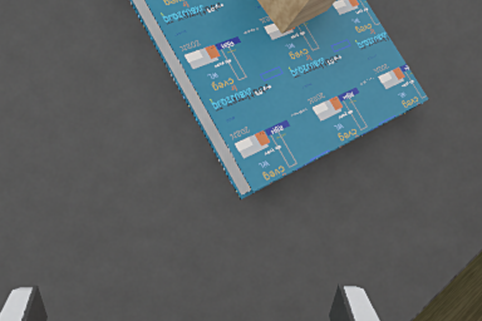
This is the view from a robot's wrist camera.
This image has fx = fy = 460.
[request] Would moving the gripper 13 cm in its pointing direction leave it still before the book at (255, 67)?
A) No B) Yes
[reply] B)
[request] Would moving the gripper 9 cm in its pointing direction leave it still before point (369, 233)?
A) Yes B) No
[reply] A)
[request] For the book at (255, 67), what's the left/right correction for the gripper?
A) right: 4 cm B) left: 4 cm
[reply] A)
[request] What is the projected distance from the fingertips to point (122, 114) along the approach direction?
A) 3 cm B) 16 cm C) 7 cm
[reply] B)
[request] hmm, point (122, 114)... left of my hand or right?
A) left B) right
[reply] A)
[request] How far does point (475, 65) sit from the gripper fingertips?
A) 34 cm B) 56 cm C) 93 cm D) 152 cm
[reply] A)
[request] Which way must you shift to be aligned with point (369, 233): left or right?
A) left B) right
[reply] B)
